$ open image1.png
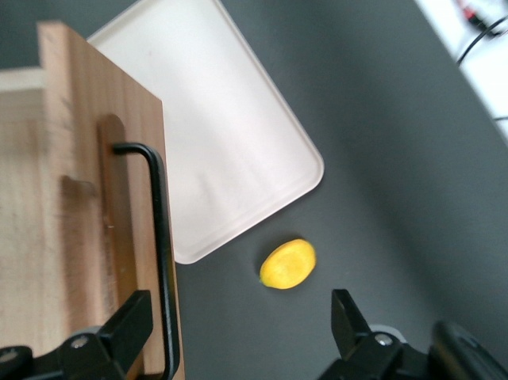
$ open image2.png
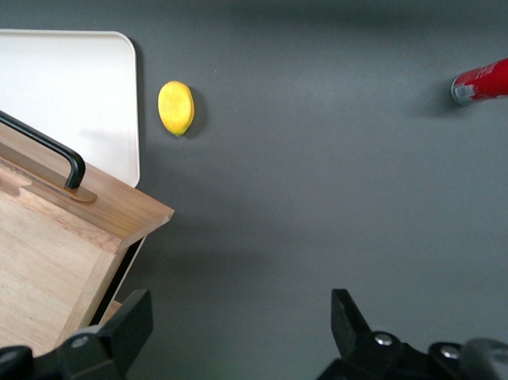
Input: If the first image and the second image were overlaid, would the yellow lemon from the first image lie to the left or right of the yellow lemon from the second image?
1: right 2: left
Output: 1
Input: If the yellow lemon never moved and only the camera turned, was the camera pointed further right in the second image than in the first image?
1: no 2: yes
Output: 2
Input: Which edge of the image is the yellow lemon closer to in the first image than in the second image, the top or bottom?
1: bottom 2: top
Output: 1
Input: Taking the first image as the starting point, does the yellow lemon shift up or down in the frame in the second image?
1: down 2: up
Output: 2
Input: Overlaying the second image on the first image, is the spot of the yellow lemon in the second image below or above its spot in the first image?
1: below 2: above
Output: 2
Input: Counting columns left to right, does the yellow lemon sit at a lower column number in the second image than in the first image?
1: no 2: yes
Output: 2
